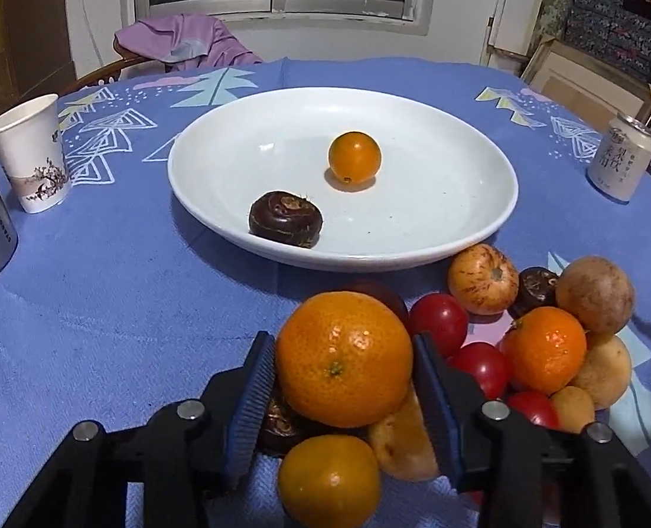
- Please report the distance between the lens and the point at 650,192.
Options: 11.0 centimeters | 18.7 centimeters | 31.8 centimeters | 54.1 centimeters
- 31.8 centimeters
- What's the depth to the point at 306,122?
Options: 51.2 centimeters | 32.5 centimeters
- 32.5 centimeters
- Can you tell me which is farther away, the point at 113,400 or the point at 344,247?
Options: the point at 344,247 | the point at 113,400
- the point at 344,247
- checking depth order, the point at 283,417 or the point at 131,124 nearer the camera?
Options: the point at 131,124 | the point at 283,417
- the point at 283,417
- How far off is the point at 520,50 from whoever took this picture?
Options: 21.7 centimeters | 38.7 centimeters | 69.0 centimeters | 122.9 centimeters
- 122.9 centimeters
